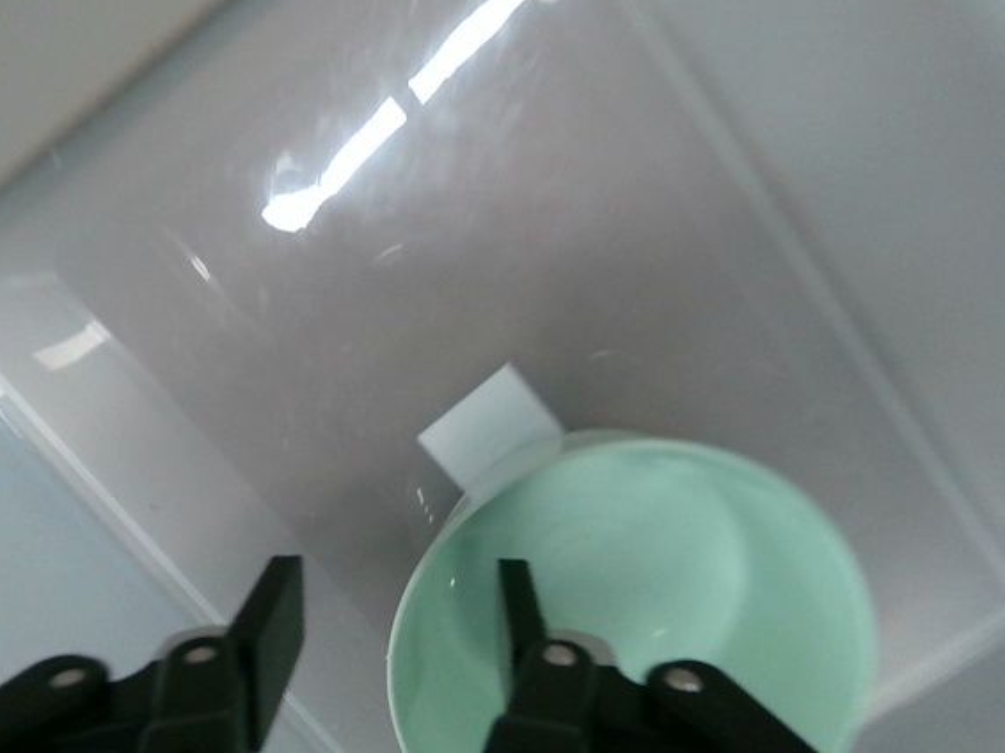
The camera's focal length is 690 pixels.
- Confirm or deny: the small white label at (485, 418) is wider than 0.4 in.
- Yes
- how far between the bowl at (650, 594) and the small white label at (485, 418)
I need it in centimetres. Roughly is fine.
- I get 8 cm.
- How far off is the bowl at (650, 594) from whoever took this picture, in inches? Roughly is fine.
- Somewhere near 9 in.
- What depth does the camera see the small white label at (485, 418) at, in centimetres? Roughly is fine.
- Somewhere near 21 cm.
